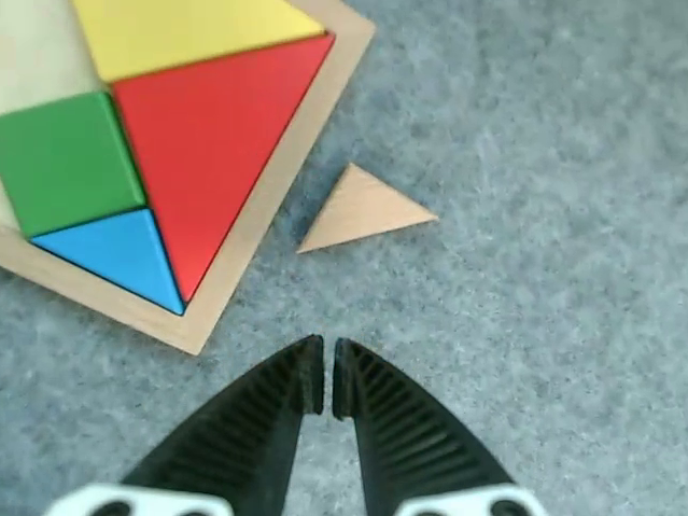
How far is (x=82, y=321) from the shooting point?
15.9 centimetres

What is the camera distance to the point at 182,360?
162mm

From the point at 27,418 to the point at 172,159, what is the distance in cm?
9.6

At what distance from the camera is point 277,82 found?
0.493 ft

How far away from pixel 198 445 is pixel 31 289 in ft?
0.341

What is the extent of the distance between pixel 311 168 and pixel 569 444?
0.137m

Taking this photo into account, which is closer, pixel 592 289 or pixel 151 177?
pixel 151 177

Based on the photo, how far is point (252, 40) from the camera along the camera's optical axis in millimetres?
149

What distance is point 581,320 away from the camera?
6.88 inches

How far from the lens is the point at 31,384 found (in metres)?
0.158

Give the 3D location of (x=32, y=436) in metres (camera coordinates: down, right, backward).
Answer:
(0.058, -0.101, -0.159)

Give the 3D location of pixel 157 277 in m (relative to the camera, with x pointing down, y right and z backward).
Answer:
(0.006, -0.057, -0.152)

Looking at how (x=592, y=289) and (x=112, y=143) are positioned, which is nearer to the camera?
(x=112, y=143)

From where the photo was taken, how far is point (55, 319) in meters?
0.158

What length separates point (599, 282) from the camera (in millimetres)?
174

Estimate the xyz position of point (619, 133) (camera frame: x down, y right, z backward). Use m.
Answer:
(-0.044, 0.098, -0.170)

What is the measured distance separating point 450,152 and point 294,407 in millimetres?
102

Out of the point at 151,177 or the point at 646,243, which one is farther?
the point at 646,243

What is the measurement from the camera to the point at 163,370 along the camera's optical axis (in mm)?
162
